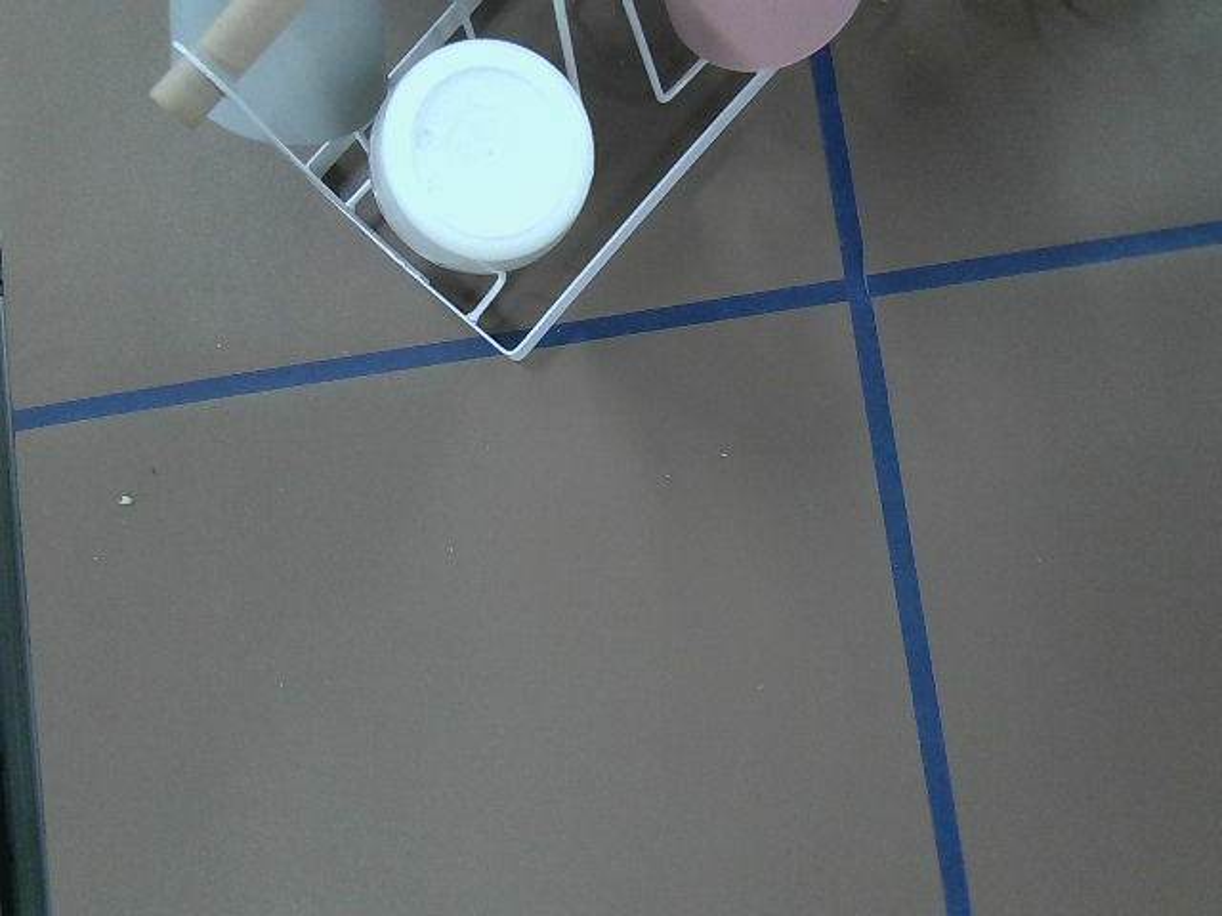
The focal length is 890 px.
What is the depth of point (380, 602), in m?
0.395
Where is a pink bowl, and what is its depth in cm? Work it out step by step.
Location: (749, 37)
Edges: (680, 36), (835, 36)
Size in pixels = 835 - 680 = 155 px
True size ≈ 5.8 cm
Depth = focal length * true size / size in pixels = 890 * 5.8 / 155 = 33.3 cm
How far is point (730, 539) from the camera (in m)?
0.382
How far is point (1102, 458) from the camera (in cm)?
36.9
